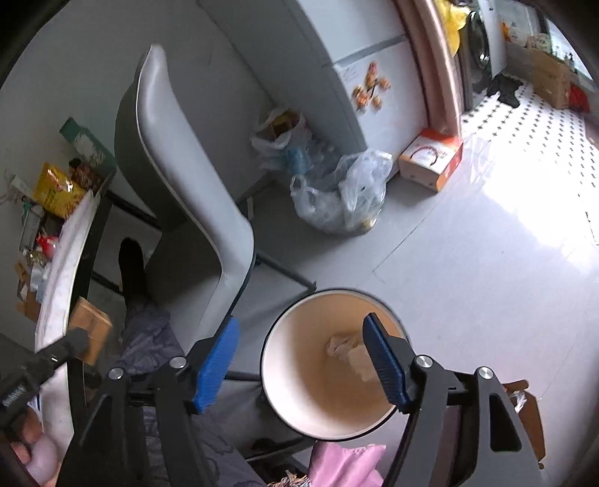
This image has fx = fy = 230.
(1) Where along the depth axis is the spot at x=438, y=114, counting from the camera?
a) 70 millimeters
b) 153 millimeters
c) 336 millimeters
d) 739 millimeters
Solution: d
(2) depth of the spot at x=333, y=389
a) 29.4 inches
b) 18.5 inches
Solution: b
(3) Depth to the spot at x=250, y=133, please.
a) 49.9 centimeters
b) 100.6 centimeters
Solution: b
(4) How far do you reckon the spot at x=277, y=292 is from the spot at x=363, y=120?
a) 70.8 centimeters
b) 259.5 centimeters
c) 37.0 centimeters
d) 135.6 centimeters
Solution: a
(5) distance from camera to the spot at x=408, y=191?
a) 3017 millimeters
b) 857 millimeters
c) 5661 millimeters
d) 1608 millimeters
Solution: b
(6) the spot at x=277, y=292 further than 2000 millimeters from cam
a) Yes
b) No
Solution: b
